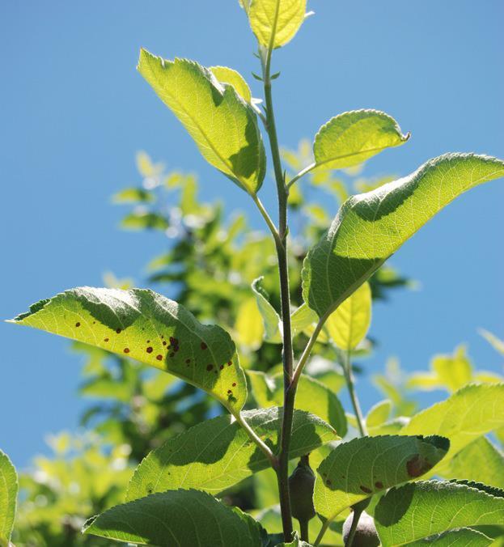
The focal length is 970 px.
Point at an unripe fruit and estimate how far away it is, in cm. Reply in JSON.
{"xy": [302, 492], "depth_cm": 35.0}
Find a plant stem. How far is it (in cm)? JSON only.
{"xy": [284, 302], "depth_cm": 34.0}
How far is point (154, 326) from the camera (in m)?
0.337
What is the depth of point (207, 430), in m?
0.349
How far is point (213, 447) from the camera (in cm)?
35.0
